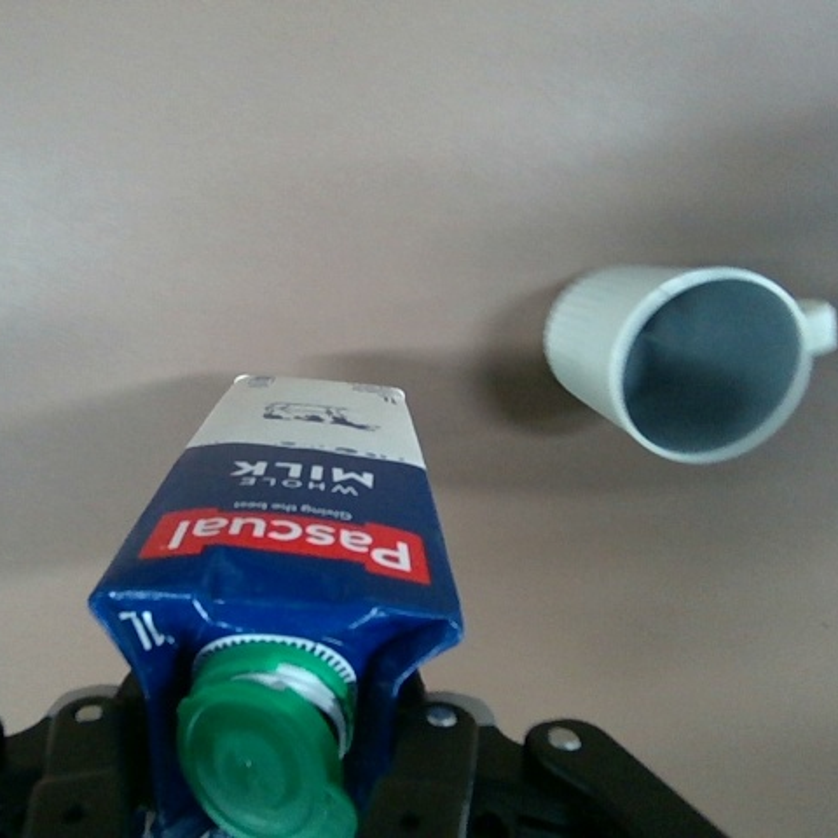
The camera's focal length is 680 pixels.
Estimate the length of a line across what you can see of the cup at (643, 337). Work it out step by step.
Real size: about 12.2 cm
Edges: (556, 301), (798, 401)
Size in pixels = sqrt((798 - 556)^2 + (401 - 301)^2) = 262 px
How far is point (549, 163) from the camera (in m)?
0.348
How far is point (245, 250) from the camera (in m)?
0.357
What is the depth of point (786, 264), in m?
0.364
